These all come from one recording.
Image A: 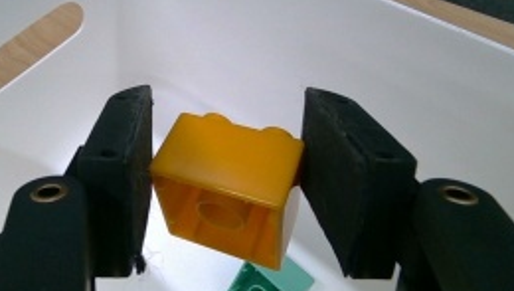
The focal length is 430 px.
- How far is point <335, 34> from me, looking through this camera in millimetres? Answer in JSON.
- {"answer_mm": 208}
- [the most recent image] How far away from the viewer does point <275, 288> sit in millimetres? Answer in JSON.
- {"answer_mm": 248}
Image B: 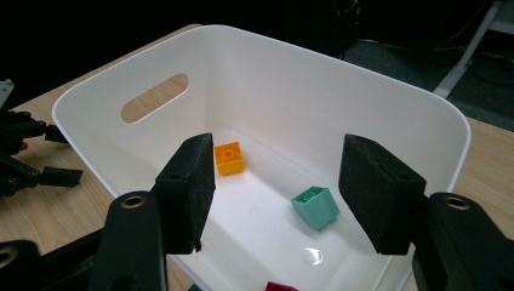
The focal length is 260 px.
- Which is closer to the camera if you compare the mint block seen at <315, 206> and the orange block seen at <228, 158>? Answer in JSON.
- {"answer": "mint block"}
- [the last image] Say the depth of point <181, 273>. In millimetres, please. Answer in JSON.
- {"answer_mm": 252}
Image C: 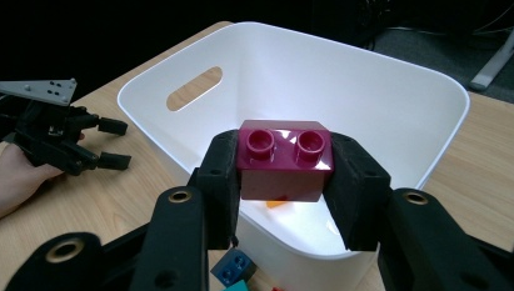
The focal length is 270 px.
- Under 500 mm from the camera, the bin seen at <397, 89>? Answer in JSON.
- {"answer": true}
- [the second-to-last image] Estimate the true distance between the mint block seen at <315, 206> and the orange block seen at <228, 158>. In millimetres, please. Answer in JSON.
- {"answer_mm": 114}
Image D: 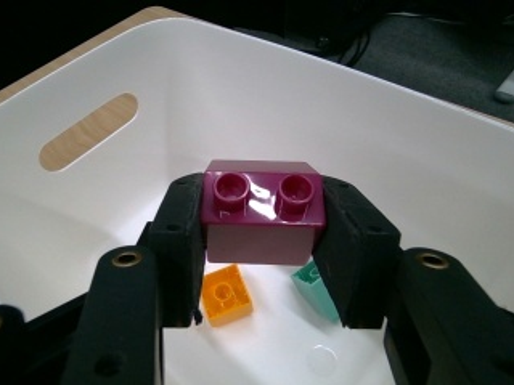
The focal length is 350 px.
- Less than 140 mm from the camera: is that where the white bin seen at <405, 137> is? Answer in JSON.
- {"answer": false}
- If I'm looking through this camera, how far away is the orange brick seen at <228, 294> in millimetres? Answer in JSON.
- {"answer_mm": 242}
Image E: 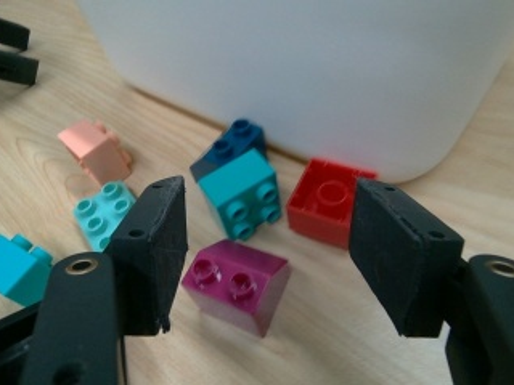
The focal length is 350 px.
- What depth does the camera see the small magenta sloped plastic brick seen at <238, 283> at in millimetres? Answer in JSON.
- {"answer_mm": 129}
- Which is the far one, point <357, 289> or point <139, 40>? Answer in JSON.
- {"answer": "point <139, 40>"}
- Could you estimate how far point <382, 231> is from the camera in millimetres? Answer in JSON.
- {"answer_mm": 87}
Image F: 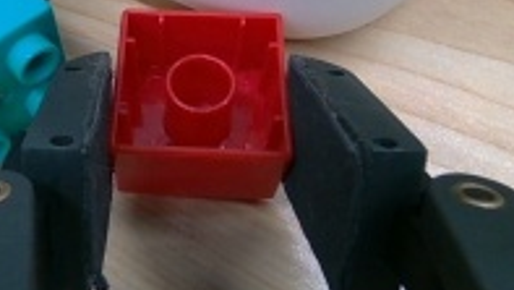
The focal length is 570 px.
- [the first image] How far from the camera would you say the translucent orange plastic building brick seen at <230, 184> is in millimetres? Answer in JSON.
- {"answer_mm": 96}
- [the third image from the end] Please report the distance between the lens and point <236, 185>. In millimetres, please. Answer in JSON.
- {"answer_mm": 98}
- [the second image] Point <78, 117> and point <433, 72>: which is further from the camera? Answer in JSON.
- {"answer": "point <433, 72>"}
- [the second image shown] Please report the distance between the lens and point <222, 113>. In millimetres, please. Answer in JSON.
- {"answer_mm": 346}
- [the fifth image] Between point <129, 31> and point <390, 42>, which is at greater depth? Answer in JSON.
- {"answer": "point <129, 31>"}
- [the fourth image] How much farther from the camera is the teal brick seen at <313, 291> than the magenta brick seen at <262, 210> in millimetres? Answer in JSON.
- {"answer_mm": 136}
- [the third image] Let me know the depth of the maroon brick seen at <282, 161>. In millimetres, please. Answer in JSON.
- {"answer_mm": 96}
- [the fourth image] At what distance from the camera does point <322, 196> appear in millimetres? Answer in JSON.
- {"answer_mm": 99}
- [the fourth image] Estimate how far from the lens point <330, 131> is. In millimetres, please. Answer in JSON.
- {"answer_mm": 216}
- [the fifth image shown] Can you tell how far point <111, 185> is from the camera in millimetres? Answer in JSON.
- {"answer_mm": 191}
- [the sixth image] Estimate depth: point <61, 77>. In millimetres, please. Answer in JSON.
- {"answer_mm": 97}
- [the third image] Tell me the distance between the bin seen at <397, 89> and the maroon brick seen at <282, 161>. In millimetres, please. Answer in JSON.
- {"answer_mm": 190}
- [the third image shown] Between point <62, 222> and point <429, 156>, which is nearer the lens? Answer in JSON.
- {"answer": "point <429, 156>"}
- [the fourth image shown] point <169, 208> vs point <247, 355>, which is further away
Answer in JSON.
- {"answer": "point <247, 355>"}
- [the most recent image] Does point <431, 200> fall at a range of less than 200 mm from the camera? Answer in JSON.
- {"answer": true}
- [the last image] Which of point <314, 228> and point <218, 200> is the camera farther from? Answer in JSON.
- {"answer": "point <218, 200>"}
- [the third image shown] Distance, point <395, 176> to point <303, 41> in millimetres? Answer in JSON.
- {"answer_mm": 173}
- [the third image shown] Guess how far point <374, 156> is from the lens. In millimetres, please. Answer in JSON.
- {"answer_mm": 300}
